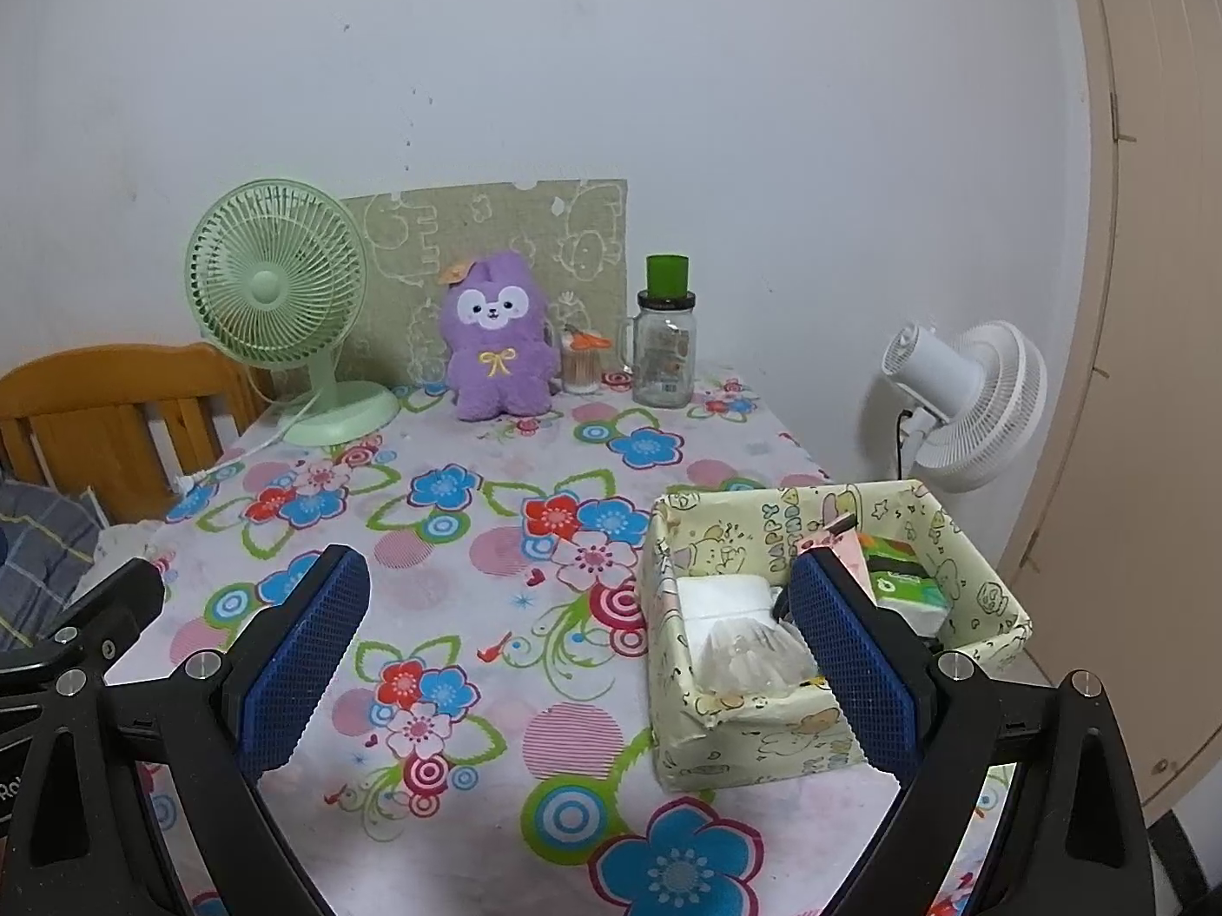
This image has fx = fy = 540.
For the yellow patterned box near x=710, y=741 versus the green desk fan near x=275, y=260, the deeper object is the green desk fan.
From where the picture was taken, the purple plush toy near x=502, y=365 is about 64 cm away.
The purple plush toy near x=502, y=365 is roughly 12 cm across.
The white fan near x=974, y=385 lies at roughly 65 cm from the camera.
